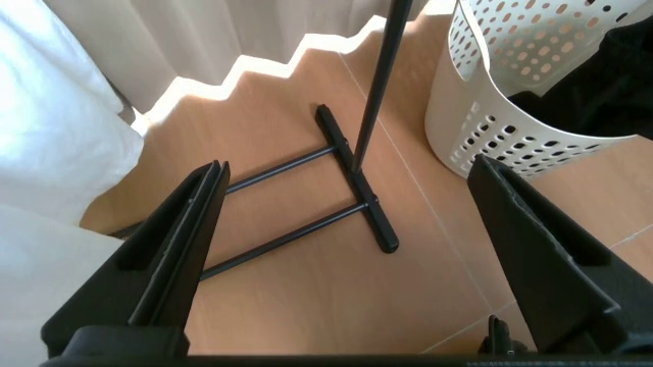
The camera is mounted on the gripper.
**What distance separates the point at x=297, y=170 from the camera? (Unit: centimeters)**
83 centimeters

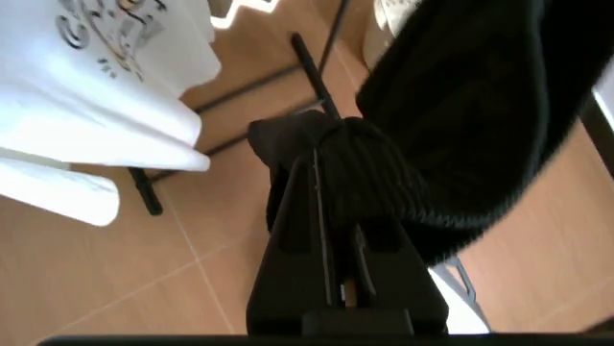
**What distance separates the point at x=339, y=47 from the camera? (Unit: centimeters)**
124 centimeters

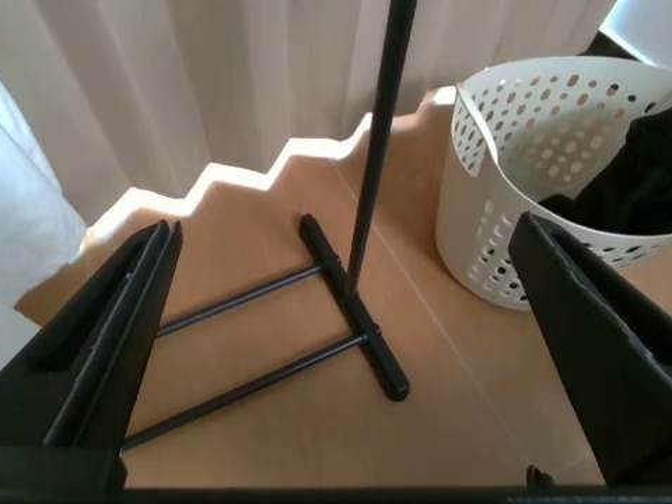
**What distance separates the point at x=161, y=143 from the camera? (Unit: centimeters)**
84 centimeters

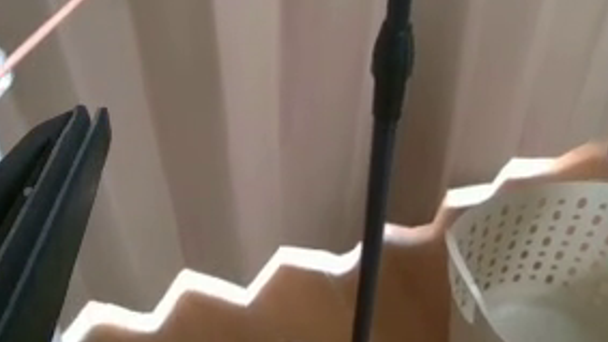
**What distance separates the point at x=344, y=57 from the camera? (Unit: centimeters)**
111 centimeters

